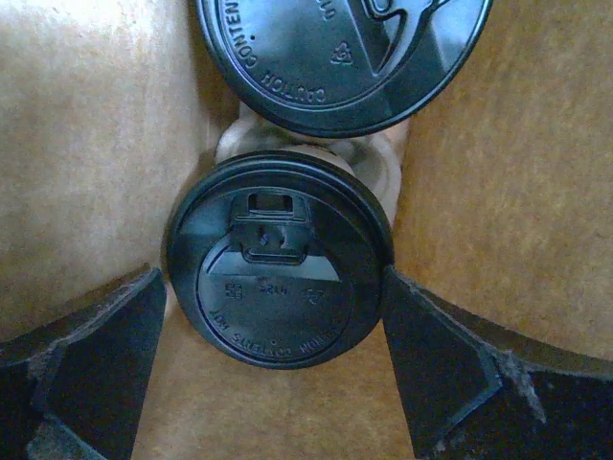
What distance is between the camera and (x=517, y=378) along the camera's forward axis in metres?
0.067

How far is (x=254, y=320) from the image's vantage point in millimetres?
150

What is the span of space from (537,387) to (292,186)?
0.294 ft

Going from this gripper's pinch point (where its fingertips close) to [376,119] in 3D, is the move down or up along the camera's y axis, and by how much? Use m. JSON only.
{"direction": "up", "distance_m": 0.050}

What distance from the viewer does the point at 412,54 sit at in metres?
0.118

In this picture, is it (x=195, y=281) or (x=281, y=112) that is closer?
(x=281, y=112)

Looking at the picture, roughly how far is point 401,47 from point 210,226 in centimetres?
8.1

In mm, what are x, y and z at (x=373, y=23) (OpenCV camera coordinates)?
(18, -57, 116)

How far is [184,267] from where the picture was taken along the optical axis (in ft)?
0.478

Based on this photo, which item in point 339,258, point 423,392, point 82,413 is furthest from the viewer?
point 339,258

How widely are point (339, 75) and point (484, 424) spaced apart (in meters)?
0.094

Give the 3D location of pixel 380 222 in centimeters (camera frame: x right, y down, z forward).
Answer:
(2.5, -0.2, 14.3)

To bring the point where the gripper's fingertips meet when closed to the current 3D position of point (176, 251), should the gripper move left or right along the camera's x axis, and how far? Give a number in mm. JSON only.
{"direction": "left", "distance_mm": 33}

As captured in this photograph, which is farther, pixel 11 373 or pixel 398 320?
pixel 398 320

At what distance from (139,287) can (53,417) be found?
53 mm

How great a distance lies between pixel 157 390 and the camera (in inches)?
6.16

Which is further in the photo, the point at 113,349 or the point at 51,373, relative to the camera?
the point at 113,349

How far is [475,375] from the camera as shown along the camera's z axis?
0.080 meters

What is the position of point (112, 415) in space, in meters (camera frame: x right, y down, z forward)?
(-0.047, 0.045, 0.097)

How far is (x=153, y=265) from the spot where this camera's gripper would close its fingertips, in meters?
0.046

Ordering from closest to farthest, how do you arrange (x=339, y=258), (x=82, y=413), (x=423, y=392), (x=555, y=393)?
(x=555, y=393), (x=82, y=413), (x=423, y=392), (x=339, y=258)

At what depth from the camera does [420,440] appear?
110 mm

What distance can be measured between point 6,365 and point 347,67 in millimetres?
107

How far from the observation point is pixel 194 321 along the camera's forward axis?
15.2 cm

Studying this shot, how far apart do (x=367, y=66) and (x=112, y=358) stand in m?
0.104

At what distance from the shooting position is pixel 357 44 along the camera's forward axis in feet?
0.386

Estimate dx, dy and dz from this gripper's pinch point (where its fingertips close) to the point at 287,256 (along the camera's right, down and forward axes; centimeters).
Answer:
(0.6, -0.8, -0.7)
